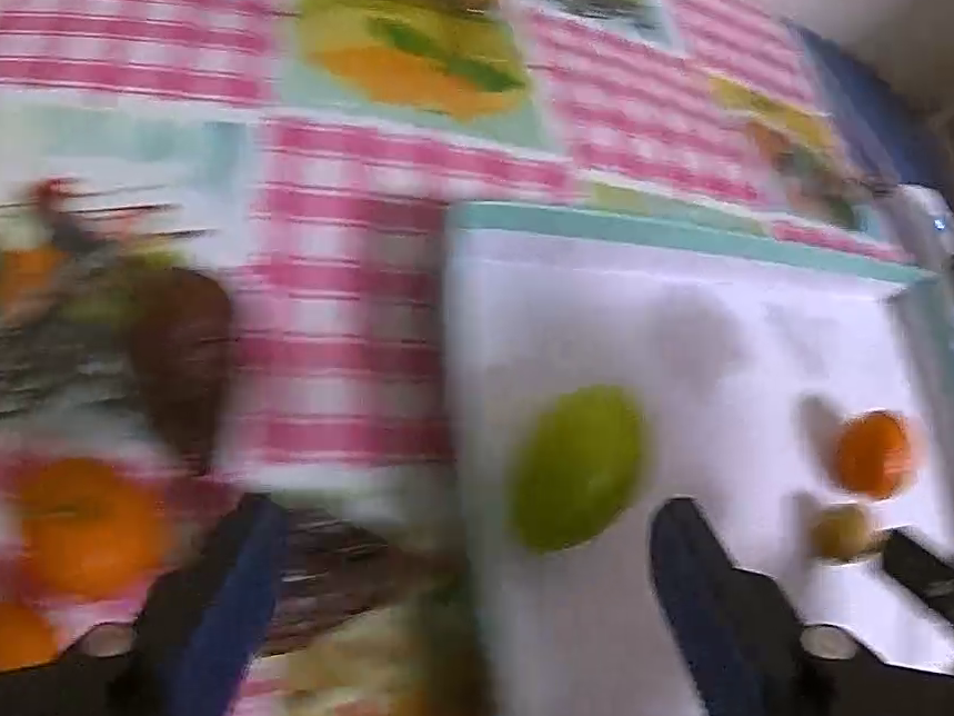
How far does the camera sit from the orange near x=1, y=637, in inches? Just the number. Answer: 4.5
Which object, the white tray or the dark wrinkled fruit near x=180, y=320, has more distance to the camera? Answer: white tray
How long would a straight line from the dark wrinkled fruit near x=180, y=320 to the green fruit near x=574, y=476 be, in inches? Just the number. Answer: 4.4
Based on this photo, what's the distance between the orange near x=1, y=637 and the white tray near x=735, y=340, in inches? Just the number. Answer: 10.8
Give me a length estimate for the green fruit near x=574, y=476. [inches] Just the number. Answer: 2.0
